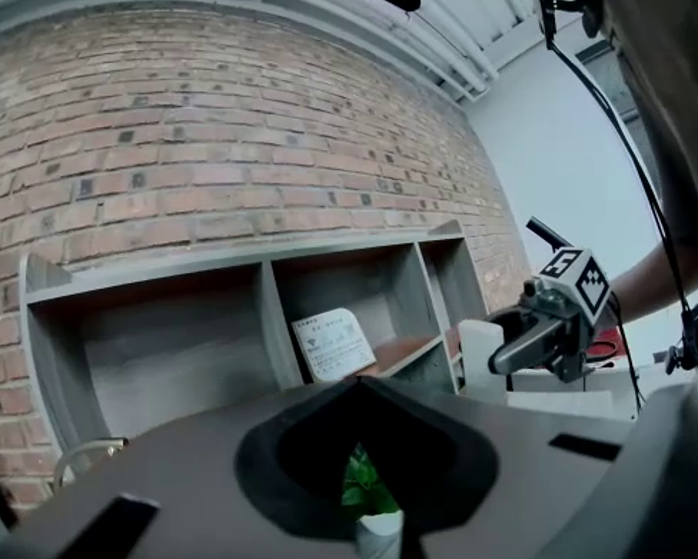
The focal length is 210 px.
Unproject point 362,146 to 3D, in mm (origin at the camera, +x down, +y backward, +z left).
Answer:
(-447, -648, -45)

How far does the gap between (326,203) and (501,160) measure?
198.2cm

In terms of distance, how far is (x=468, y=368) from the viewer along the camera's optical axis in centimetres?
22.7

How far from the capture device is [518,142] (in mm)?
1398

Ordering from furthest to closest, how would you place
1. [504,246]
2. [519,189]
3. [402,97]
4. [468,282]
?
[519,189] → [504,246] → [402,97] → [468,282]

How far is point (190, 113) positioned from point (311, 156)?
1.071ft

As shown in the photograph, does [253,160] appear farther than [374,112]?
No

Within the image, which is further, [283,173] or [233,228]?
[283,173]

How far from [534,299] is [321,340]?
1.081 feet

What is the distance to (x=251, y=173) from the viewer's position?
428mm

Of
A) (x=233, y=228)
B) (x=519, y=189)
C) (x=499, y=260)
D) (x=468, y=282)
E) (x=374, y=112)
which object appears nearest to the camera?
(x=233, y=228)

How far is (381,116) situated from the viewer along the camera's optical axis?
764 mm

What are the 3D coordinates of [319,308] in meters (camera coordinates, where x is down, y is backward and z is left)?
(0.060, -0.444, 0.061)

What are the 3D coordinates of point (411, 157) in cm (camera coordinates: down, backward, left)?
(-50.7, -80.0, -25.9)

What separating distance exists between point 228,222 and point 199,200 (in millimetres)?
74

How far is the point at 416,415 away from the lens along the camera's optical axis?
6.7 centimetres

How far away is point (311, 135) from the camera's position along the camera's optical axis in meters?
0.542

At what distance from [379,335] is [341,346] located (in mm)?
165

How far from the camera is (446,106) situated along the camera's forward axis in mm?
1367

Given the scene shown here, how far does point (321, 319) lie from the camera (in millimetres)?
388

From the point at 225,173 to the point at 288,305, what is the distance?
1.029 ft

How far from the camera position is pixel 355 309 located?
490mm
